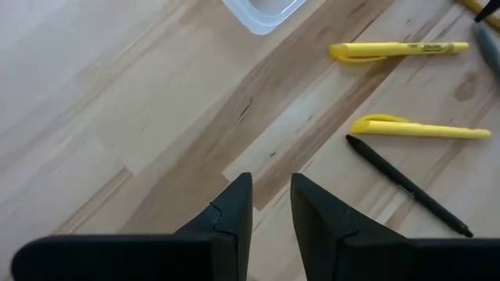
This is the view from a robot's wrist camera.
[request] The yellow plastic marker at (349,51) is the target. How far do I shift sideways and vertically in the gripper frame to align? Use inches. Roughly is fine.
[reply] right 3 inches and up 2 inches
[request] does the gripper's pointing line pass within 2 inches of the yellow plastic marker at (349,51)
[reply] no
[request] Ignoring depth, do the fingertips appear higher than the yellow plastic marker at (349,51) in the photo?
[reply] no
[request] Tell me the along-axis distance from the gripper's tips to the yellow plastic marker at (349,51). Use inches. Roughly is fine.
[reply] approximately 5 inches
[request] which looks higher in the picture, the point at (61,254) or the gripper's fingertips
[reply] the gripper's fingertips
